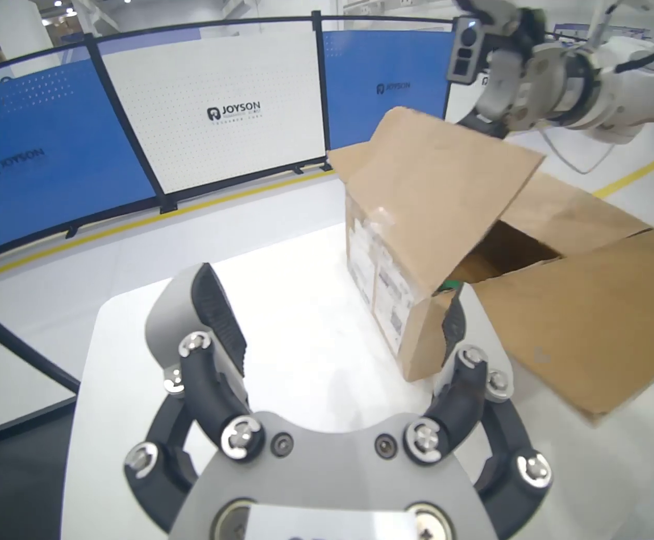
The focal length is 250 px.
At which pixel can you see the table, and how far away, in cm? (305, 247), 52.0 cm
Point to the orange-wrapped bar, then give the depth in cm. can't see any orange-wrapped bar
